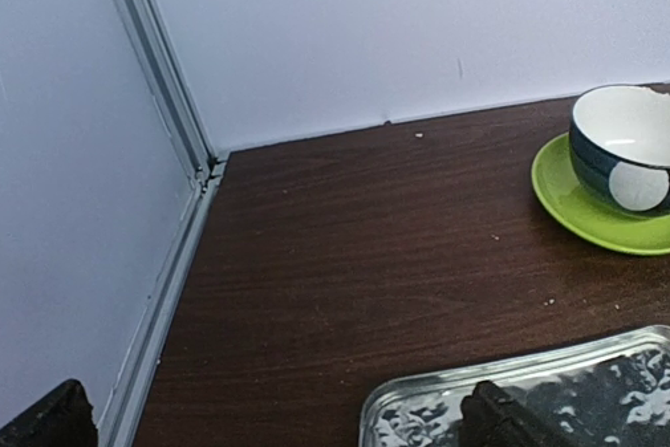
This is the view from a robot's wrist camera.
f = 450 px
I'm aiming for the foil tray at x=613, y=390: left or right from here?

Right

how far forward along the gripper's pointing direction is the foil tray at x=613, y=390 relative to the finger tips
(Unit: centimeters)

4.6 cm

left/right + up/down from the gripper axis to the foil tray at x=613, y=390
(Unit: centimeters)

17.4 cm to the right; 8.0 cm down

